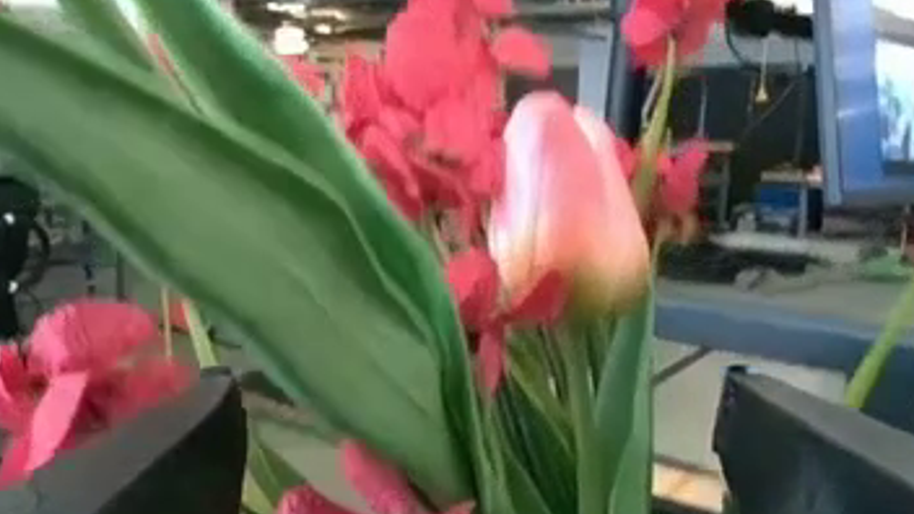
To line up with the pale pink tulip bud, the gripper must shift right.
Looking through the wrist camera, the vertical separation between the gripper's forward line and the pale pink tulip bud is 1.2 cm up.
The estimated depth of the pale pink tulip bud from the camera is 15.5 cm.
